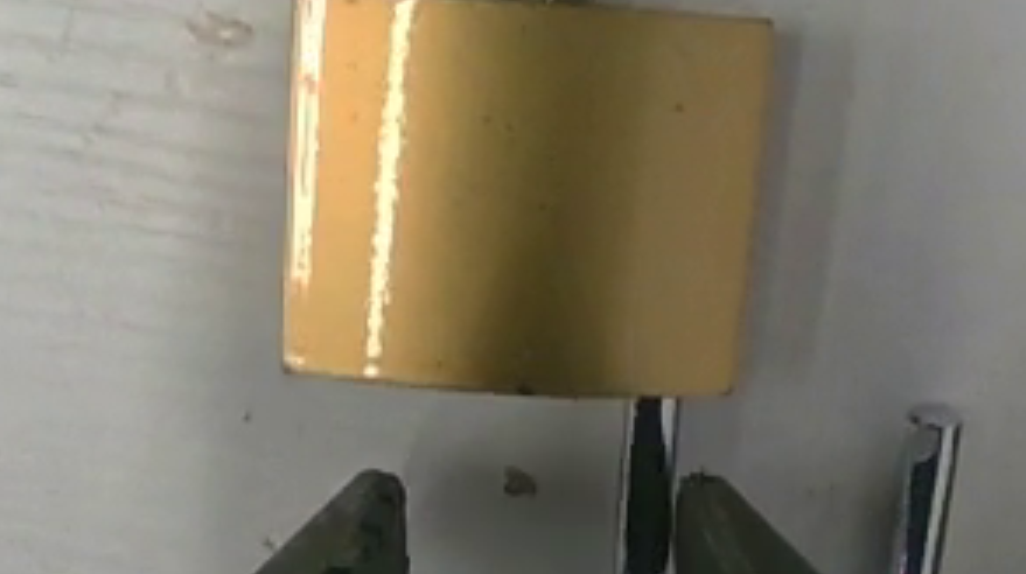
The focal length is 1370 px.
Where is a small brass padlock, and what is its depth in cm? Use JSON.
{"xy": [523, 173], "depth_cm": 13.5}
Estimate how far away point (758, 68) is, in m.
0.14
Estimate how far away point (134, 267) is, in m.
0.15
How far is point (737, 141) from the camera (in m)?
0.14
